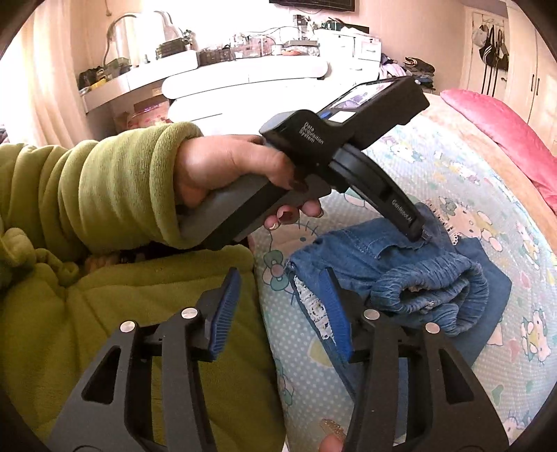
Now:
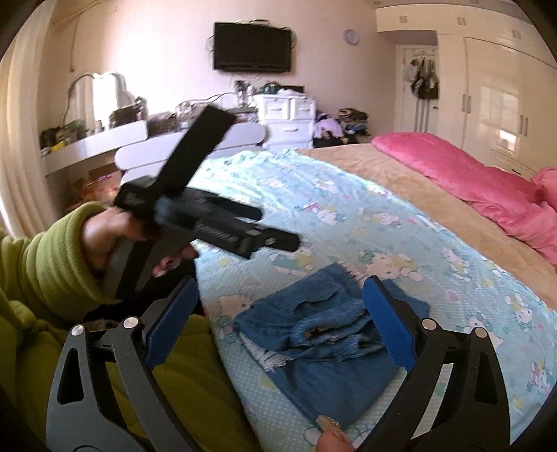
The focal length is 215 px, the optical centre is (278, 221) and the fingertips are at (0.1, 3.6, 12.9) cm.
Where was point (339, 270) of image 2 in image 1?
[428, 213]
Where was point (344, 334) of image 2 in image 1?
[439, 301]
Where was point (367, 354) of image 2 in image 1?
[460, 333]
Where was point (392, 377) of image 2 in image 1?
[469, 365]
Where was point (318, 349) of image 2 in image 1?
[406, 318]
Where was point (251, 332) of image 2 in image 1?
[314, 280]
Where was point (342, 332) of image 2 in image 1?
[437, 298]
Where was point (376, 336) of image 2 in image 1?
[464, 310]
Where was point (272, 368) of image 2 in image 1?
[333, 337]
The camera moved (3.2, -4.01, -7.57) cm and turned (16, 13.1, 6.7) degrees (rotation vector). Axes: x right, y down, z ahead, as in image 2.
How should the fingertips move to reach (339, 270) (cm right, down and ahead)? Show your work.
Same point in image 1: (428, 213)
Lens distortion: too large to triangulate
Depth ≈ 31.4 cm
Right of the camera ≈ 9.3 cm
Down from the camera ≈ 7.5 cm
From the fingertips = (right, down, depth) − fingertips = (9.3, 7.5, 31.4) − (0.1, 3.6, 12.9) = (9.2, 3.9, 18.5) cm
Between the fingers? no
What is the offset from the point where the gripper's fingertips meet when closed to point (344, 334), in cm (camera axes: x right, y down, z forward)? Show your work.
Same point in image 1: (439, 301)
Lens distortion: too large to triangulate
Depth ≈ 21.2 cm
Right of the camera ≈ 7.5 cm
Down from the camera ≈ 12.8 cm
From the fingertips = (right, down, depth) − fingertips = (7.5, 12.8, 21.2) − (0.1, 3.6, 12.9) = (7.4, 9.2, 8.3) cm
Between the fingers? no
